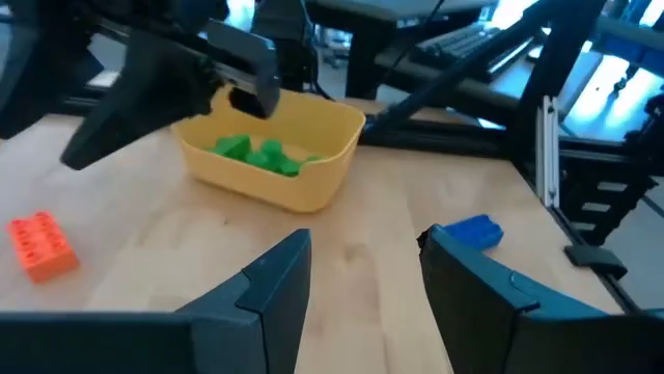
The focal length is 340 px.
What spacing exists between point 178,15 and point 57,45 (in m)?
0.070

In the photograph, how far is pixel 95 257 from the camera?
0.298 m

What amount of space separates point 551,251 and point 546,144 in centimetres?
16.7

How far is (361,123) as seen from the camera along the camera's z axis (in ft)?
1.295

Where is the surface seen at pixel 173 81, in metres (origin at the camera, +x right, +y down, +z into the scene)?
(-0.087, -0.058, 0.180)

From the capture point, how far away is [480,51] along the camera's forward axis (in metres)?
0.442

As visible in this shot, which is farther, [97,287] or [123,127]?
[97,287]

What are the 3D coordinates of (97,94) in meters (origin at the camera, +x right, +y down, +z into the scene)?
(-0.364, -0.147, 0.509)

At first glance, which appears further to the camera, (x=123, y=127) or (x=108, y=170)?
(x=108, y=170)

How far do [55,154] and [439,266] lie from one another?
497mm

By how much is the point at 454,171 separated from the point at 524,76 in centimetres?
31.7

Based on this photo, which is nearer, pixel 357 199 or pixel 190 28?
pixel 190 28

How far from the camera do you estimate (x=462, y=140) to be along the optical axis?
0.529m

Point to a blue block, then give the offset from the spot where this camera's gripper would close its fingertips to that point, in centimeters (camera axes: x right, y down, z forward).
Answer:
(465, 233), offset (12.4, 2.5, 23.6)

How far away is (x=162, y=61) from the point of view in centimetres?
17.1

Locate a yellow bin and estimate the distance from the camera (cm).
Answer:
(275,156), 39.9 cm

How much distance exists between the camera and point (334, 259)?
326 mm

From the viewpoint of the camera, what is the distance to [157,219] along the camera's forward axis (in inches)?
13.47

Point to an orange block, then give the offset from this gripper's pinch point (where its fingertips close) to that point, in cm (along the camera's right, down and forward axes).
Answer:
[42,247], offset (-25.4, 2.9, 16.7)

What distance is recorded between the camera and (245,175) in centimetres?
35.5
